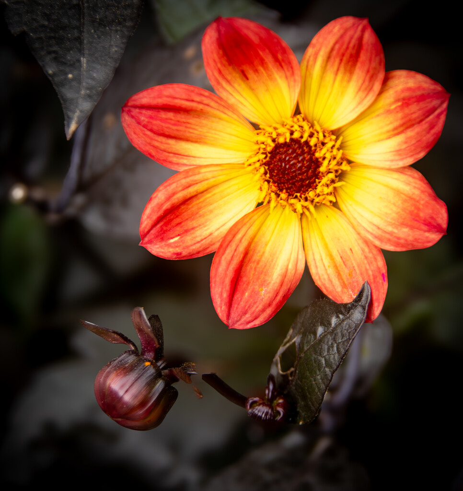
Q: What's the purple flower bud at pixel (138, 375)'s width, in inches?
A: 0.9 in
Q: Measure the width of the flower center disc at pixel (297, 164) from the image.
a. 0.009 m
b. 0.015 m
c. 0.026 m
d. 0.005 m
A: c
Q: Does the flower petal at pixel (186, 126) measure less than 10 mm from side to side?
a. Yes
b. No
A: b
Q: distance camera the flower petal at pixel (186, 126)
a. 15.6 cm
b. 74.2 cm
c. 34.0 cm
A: a
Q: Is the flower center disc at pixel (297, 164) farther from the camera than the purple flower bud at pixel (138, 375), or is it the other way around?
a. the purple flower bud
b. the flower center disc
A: b
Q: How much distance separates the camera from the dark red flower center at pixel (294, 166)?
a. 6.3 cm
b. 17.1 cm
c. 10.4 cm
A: b
